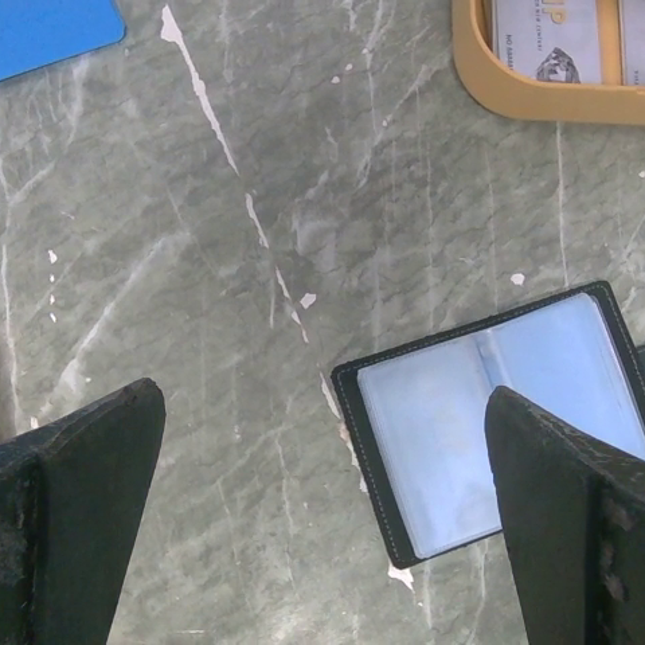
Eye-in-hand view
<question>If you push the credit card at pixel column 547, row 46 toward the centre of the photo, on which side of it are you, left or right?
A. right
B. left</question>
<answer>A</answer>
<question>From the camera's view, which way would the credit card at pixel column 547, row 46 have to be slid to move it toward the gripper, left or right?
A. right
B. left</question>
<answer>B</answer>
